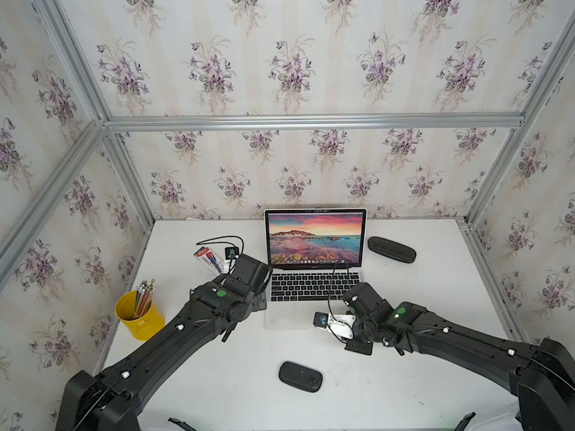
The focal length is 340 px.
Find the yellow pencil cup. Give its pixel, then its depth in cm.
(124, 305), 89.4 cm
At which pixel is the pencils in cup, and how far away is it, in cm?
(146, 288), 83.7 cm
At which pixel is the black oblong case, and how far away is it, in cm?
(397, 251), 110.3 cm
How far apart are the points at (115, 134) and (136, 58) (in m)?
0.227
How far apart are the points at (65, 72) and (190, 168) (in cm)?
39.5
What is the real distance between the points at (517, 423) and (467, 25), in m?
0.872
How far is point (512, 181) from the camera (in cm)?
106.8
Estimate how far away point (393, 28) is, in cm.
82.2
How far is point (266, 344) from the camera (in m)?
0.942
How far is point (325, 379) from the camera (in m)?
0.866
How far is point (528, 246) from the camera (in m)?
1.012
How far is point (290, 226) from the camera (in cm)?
101.1
